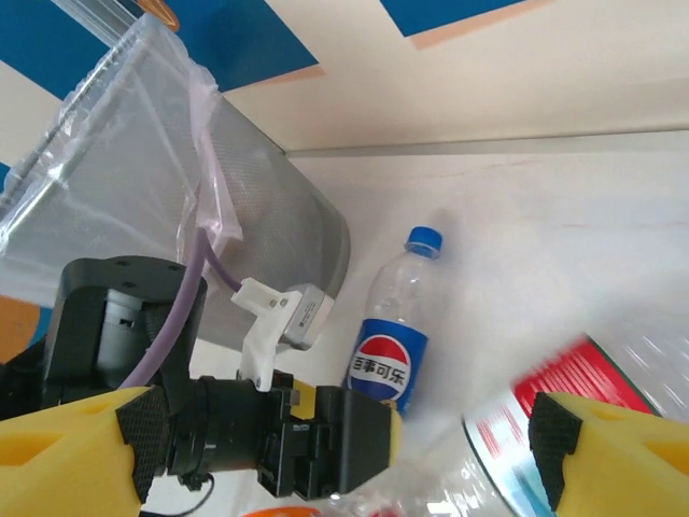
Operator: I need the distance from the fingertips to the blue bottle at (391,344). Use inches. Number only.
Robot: 9.3
